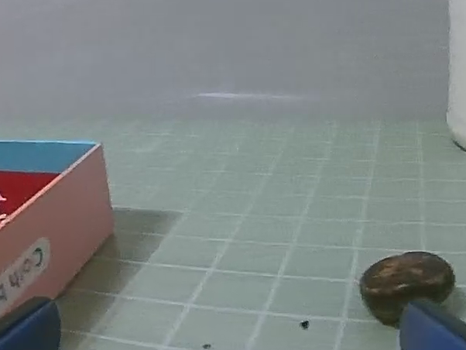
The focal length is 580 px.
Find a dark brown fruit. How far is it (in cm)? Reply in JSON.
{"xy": [407, 277], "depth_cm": 23.6}
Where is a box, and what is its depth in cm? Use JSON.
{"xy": [20, 214], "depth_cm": 24.9}
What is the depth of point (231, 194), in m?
0.40
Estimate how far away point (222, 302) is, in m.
0.28
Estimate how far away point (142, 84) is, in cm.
63.1
